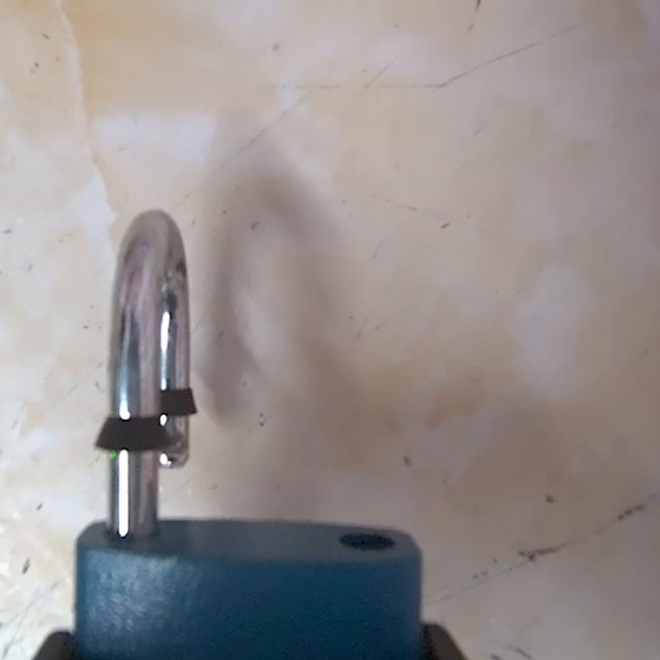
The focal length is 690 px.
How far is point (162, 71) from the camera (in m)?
0.143
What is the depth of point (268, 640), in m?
0.083
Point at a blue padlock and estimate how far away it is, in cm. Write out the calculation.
Location: (248, 632)
Edges: (76, 552), (419, 560)
Size in pixels = sqrt((419 - 76)^2 + (560 - 552)^2) = 343 px
Real size: about 4.3 cm
Distance = focal length * real size / size in pixels = 690 * 4.3 / 343 = 8.7 cm
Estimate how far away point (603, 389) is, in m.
0.142
